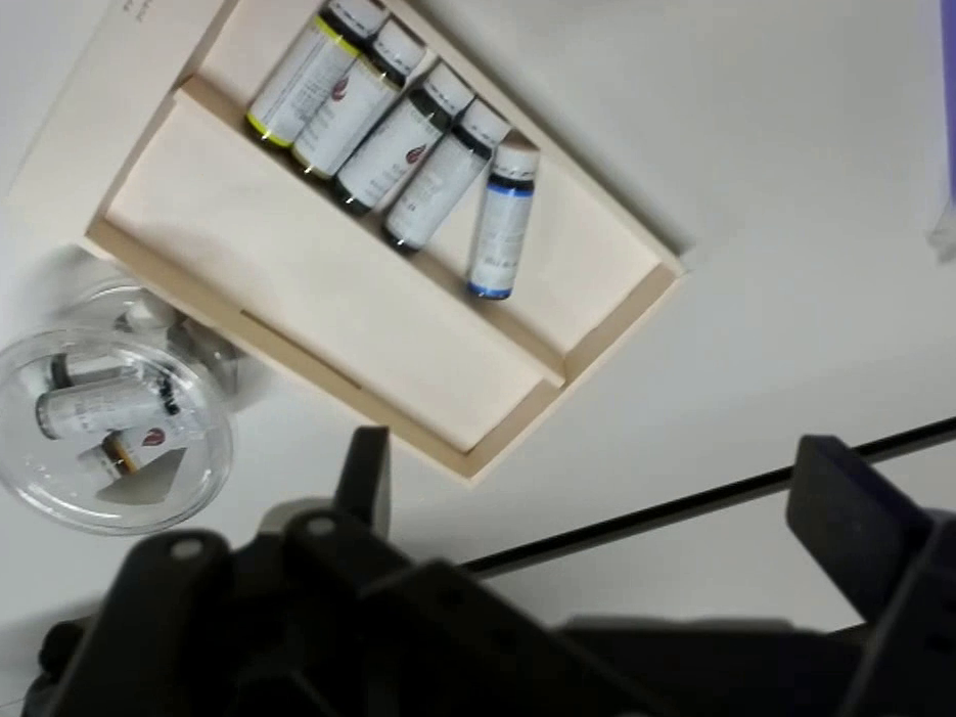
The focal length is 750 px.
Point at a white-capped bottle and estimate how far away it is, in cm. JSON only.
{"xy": [330, 42], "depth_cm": 32.7}
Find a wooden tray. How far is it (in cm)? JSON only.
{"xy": [148, 182], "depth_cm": 37.2}
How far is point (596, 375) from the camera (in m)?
0.447
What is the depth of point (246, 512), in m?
0.481
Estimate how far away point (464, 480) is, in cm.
45.1
